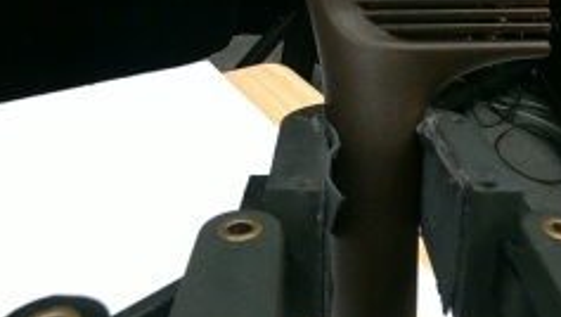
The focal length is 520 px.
> Compare the brown comb located at column 387, row 74 with the point at column 86, row 211: which one is closer to the camera?
The brown comb located at column 387, row 74
> The point at column 282, row 218 or the point at column 211, row 197, which one's closer?
The point at column 282, row 218
> what depth is the point at column 268, row 102 at
Report lengths in centimetres.
52.9 centimetres
> Distance of the point at column 401, row 136 from the lens? Report lengths in centimetres.
9.1 centimetres
> Range to the point at column 185, row 76? Report lengths in centimetres.
52.1 centimetres
> Given 20 centimetres, is the point at column 342, row 39 nearer the camera than that? Return a boolean.
True
